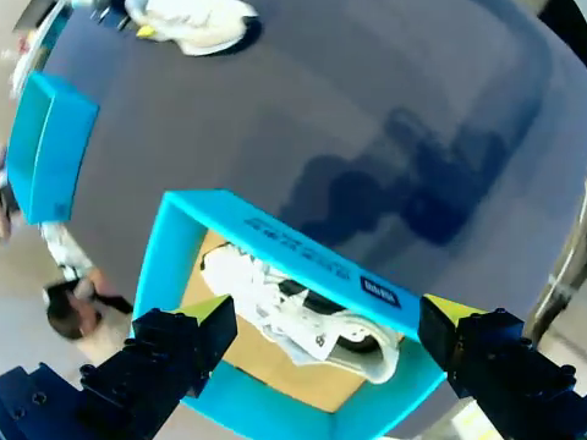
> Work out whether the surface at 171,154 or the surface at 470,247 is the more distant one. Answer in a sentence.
Of the surface at 171,154 and the surface at 470,247, the one farther from the camera is the surface at 171,154.
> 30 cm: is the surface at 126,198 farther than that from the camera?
yep
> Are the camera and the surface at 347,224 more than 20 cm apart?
yep
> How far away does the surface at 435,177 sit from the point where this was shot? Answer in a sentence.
The surface at 435,177 appears at a camera distance of 32.8 cm.
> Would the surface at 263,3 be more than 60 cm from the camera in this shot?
nope
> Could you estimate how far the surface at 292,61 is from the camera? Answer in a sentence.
Relative to the camera, the surface at 292,61 sits at a depth of 34.5 cm.
